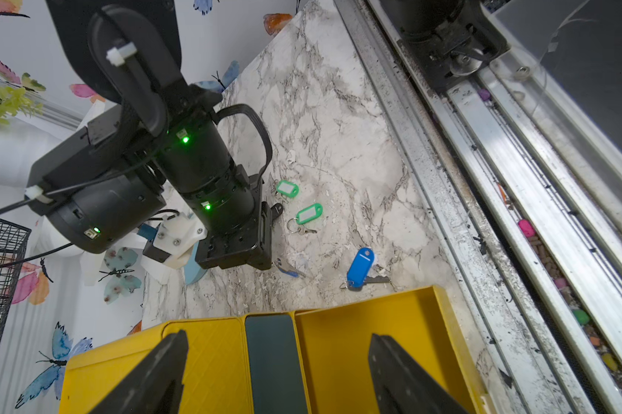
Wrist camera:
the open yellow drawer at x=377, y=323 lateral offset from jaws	11.6cm right
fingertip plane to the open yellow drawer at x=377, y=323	13.2cm
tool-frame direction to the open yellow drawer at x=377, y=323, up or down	down
